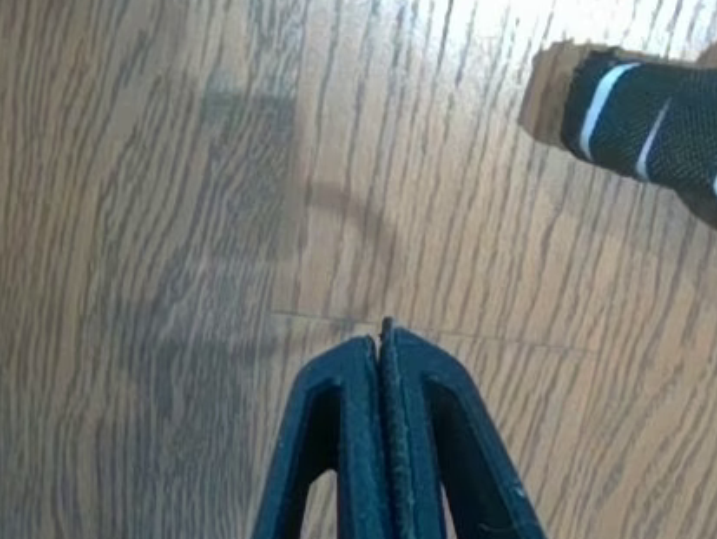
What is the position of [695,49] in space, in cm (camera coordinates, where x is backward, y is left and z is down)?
(-40.5, -11.4, -7.5)

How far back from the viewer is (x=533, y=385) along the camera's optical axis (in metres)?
0.431

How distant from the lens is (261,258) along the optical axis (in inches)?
16.32

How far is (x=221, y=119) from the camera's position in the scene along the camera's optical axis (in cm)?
40.3

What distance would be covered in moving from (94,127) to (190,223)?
0.048m

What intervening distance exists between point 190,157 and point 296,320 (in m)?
0.071

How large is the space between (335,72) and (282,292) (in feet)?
0.267

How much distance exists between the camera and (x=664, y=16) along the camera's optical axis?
40.2 cm

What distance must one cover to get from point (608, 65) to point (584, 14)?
5.1 centimetres

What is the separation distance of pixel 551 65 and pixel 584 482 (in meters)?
0.160

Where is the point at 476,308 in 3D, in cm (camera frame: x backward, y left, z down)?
(-42.3, -4.2, 1.5)

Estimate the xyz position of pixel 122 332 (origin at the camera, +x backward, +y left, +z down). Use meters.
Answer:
(-0.420, 0.092, 0.024)

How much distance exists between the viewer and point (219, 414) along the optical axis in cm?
42.9

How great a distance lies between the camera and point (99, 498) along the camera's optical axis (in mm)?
436

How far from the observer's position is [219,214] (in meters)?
0.411

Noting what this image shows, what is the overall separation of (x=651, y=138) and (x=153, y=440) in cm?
21.9

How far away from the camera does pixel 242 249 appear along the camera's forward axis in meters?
0.414

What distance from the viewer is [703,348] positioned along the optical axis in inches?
16.99
